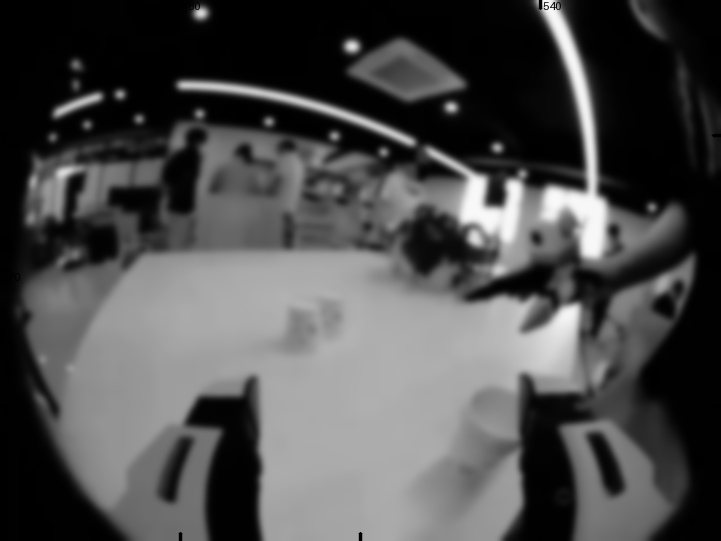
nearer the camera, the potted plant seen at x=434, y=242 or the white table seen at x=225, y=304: The white table
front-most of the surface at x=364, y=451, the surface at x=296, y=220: The surface at x=364, y=451
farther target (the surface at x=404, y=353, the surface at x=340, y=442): The surface at x=404, y=353
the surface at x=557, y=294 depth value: 216 millimetres
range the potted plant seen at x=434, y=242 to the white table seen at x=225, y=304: 660 millimetres
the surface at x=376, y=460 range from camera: 212 millimetres
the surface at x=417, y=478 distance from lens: 191 millimetres
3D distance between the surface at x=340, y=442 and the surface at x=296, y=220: 2518 millimetres
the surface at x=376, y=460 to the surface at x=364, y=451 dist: 19 millimetres
